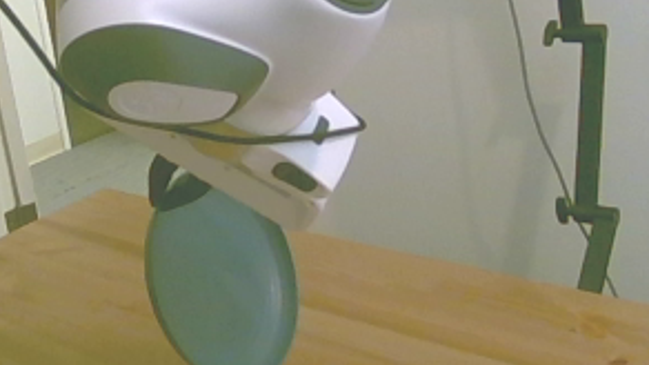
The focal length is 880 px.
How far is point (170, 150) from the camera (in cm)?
64.2
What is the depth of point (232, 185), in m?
0.64
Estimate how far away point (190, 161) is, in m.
0.64
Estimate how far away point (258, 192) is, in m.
0.64
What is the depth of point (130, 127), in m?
0.64
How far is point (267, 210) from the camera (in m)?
0.65
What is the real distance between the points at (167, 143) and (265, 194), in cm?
8.0
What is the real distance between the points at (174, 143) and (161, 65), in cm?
19.6
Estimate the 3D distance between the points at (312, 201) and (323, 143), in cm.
4.6
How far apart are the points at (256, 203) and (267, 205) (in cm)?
0.9
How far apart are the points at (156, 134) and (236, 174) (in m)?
0.07
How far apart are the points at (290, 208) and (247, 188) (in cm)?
3.4
